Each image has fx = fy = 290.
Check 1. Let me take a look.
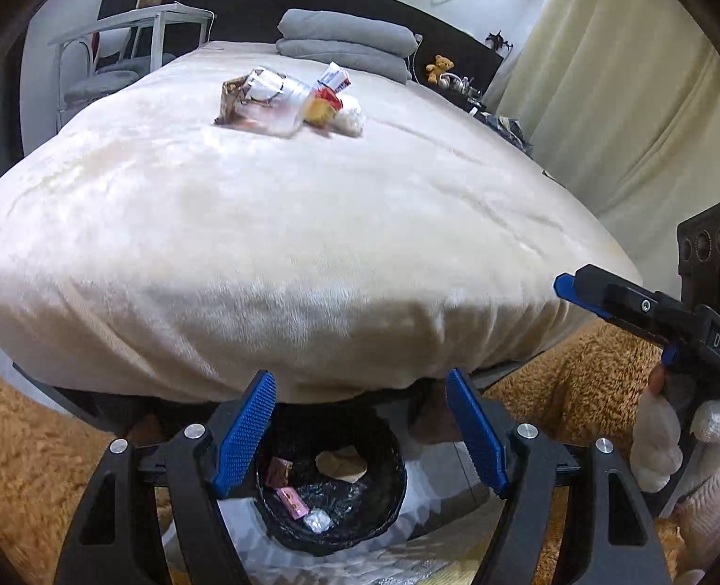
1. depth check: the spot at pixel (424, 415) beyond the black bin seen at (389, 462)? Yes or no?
Yes
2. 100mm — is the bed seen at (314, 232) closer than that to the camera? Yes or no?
No
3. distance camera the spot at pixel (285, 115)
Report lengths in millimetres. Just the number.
260
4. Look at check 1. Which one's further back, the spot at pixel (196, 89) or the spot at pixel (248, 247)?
spot at pixel (196, 89)
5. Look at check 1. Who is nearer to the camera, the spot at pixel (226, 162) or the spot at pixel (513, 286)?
spot at pixel (226, 162)
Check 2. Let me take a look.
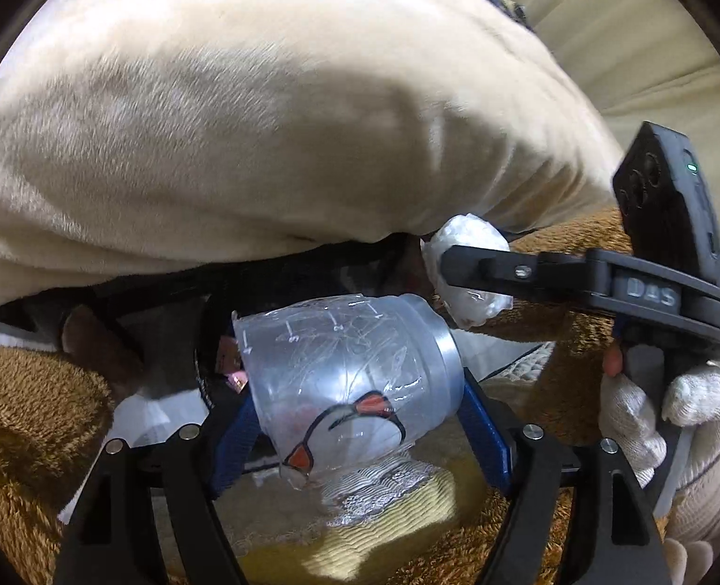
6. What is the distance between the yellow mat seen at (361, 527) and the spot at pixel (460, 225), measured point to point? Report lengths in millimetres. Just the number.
242
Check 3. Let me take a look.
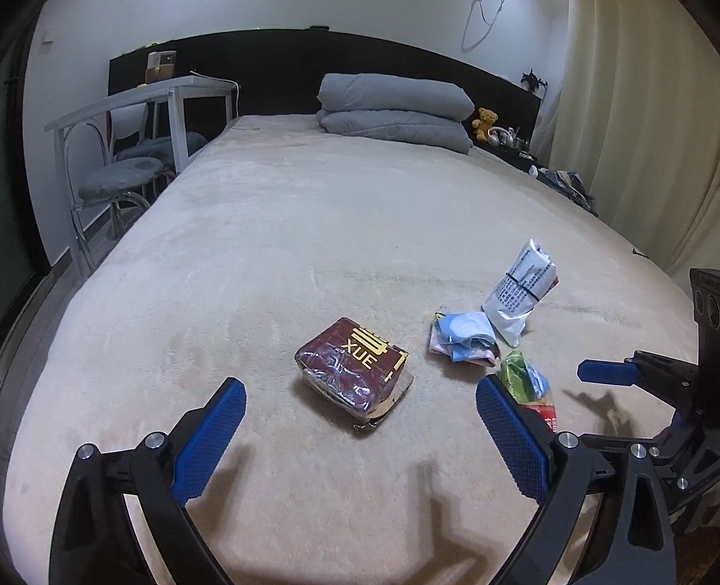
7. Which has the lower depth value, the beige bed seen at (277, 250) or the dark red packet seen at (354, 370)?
dark red packet
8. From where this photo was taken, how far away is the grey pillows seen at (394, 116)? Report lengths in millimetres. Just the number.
1034
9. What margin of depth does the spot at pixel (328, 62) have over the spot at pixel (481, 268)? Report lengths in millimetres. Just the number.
972
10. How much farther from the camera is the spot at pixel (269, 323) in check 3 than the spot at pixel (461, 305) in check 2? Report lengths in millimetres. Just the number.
59
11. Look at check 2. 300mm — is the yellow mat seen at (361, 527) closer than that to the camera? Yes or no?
Yes
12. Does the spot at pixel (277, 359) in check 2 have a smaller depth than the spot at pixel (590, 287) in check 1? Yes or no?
Yes
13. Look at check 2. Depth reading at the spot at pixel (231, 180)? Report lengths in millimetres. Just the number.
109
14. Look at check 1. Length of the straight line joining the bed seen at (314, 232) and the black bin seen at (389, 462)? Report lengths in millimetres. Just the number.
419
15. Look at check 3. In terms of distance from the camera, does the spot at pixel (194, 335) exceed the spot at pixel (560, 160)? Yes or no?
No
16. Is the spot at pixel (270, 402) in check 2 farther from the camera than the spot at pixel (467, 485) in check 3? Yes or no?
No
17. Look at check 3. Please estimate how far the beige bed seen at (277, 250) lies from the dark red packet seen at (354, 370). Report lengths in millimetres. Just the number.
155
